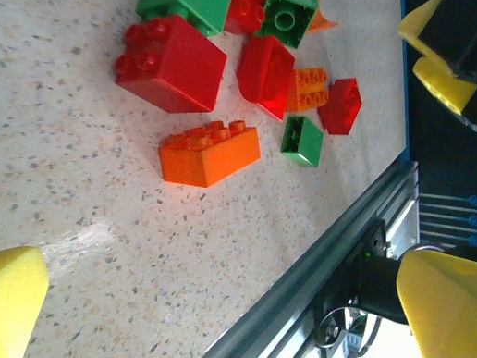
If the items were listed from top to bottom as they appear in the image, would the orange lego at <209, 153> come before the red lego at <170, 64>? -> No.
If a horizontal line sweeps up the photo from its bottom edge, which would it touch first, the orange lego at <209, 153> or the red lego at <170, 64>? -> The orange lego.
